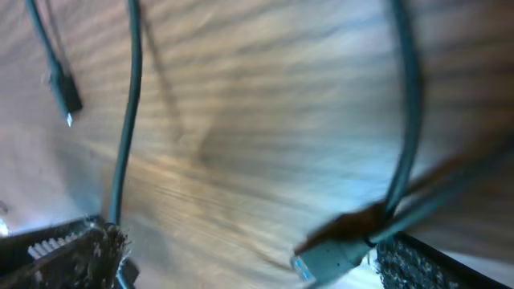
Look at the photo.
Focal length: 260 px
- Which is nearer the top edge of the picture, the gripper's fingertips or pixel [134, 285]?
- The gripper's fingertips.
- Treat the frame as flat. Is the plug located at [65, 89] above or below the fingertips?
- Above.
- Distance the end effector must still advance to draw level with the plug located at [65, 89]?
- 3.1 inches.
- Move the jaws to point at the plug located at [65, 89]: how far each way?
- Left: 4.4 inches; up: 1.5 inches.
